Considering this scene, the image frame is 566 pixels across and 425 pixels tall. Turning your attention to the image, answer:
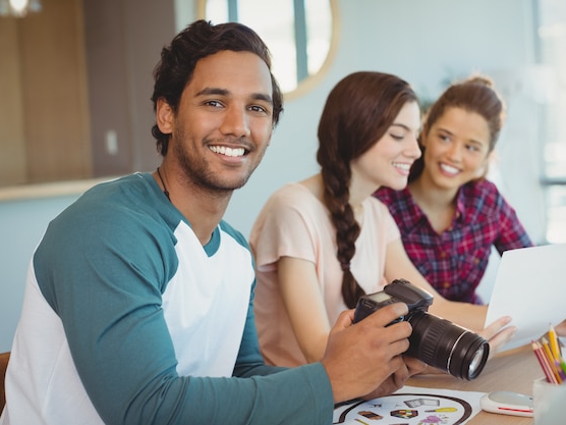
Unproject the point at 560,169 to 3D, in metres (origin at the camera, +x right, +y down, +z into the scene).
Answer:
(1.96, -0.30, 5.45)

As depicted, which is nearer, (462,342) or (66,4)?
(462,342)

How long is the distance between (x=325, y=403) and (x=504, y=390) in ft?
1.35

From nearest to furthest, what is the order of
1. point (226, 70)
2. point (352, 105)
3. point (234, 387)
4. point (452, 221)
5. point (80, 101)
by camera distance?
point (234, 387) < point (226, 70) < point (352, 105) < point (452, 221) < point (80, 101)

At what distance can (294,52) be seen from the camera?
10.9 ft

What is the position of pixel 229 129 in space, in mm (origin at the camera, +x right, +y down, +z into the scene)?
(-88, -136, 1278)

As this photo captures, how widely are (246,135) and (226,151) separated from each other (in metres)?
0.05

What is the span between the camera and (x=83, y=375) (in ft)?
3.37

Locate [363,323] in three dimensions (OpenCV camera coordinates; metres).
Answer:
(0.12, 0.16, 1.13)

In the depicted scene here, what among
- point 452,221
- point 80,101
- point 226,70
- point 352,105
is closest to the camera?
point 226,70

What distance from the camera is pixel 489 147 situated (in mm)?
2288

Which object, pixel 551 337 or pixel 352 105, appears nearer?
pixel 551 337

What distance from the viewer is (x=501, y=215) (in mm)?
2365

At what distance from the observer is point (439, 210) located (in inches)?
91.5

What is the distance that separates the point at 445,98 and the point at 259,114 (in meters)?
1.12

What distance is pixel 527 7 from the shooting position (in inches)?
211

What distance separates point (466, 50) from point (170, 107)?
12.2 feet

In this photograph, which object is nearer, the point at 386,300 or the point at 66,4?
the point at 386,300

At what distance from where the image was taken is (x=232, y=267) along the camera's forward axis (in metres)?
1.36

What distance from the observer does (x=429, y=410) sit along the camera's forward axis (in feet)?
4.06

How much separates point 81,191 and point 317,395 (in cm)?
188

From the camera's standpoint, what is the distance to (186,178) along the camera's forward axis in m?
1.30

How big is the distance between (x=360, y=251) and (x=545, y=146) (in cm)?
399
